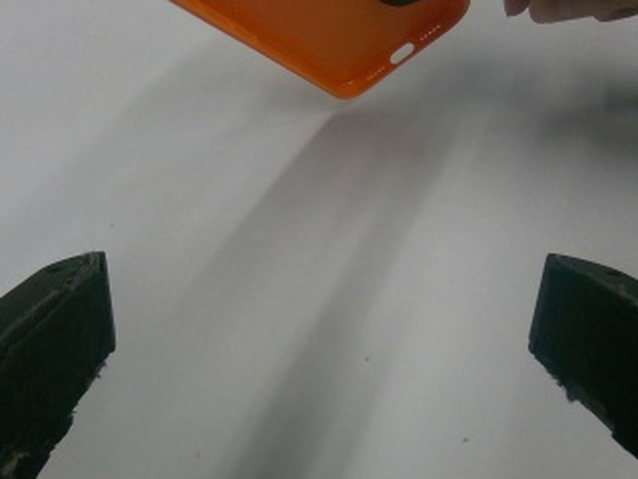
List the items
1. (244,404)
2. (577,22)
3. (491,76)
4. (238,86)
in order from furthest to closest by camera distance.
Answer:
(577,22) → (491,76) → (238,86) → (244,404)

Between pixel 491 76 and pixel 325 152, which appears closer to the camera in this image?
pixel 325 152

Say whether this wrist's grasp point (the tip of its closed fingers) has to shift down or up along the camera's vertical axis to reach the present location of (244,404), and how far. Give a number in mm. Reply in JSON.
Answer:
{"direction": "down", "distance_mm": 55}

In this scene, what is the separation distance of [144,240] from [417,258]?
126mm

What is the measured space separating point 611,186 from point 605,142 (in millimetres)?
34

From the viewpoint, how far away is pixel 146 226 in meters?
0.19

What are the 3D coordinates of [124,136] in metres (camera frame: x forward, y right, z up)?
(0.217, -0.101, 0.053)

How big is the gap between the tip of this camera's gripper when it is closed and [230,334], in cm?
7.7

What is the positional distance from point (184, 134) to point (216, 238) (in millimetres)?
66

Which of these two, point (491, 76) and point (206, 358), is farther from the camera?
point (491, 76)

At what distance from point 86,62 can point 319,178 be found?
15.4cm

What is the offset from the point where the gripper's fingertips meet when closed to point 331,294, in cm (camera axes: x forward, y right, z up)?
(7.7, 0.5, -1.7)

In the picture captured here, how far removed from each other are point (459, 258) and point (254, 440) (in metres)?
0.12

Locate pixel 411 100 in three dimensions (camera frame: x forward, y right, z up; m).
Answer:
(0.262, 0.054, 0.082)

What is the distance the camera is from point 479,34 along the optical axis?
0.30 metres

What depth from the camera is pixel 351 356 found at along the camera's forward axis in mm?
178

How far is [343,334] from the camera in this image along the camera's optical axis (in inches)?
7.18

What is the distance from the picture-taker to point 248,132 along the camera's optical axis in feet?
0.76

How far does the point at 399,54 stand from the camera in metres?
0.22

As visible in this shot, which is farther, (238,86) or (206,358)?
(238,86)

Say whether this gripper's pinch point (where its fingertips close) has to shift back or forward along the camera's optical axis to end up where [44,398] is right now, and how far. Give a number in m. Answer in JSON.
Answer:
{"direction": "back", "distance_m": 0.052}

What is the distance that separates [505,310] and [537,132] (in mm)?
121

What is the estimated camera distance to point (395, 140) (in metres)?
0.24

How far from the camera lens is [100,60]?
242 mm

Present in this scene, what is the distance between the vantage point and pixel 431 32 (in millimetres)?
209

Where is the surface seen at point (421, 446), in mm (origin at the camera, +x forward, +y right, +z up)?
(165, 38, -78)

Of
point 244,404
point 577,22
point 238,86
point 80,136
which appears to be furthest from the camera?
point 577,22
